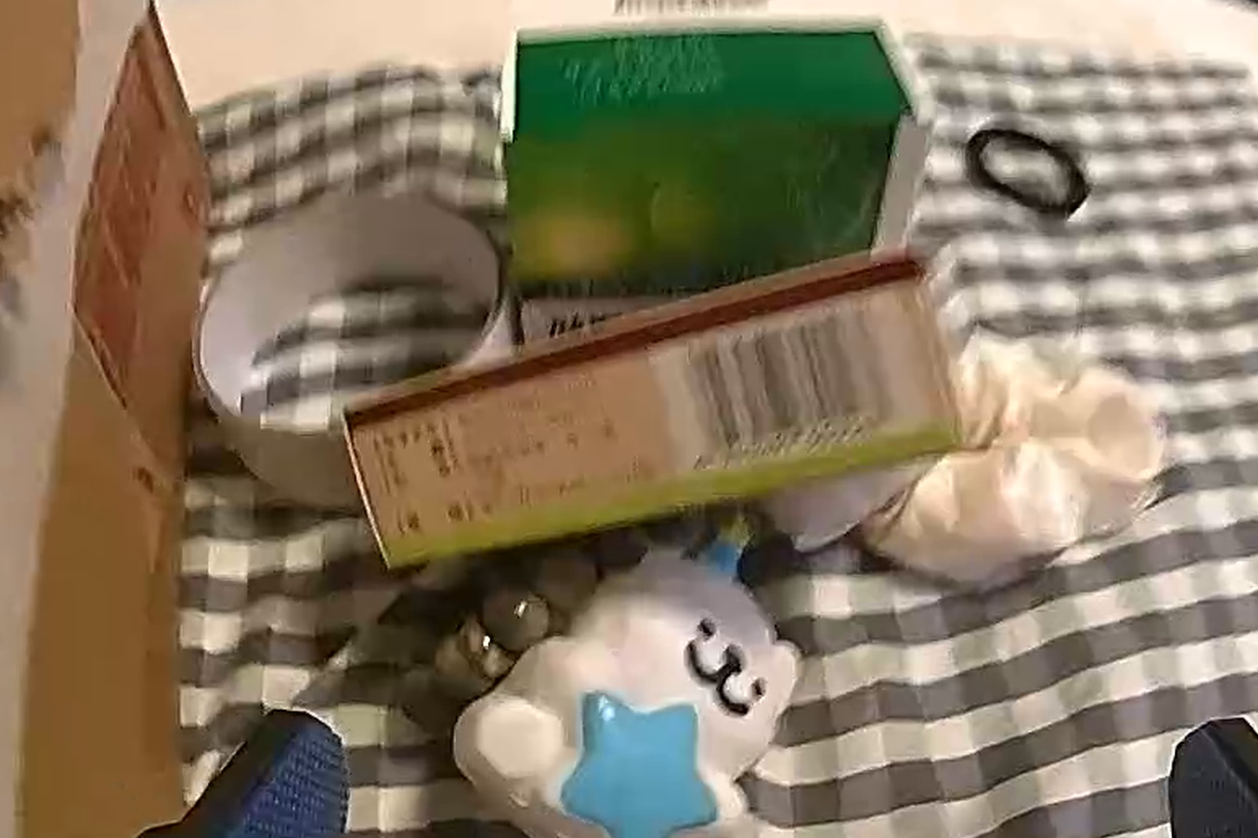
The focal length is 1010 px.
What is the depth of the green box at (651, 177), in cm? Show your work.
Physical size ≈ 8.6 cm
Edges: (506, 187), (922, 161)
Size in pixels = √((922 - 506)² + (187 - 161)²) = 417 px
Distance from the camera = focal length · physical size / size in pixels = 1010 · 8.6 / 417 = 20.8 cm
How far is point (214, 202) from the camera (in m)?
0.277
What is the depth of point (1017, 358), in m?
0.222
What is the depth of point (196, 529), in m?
0.210
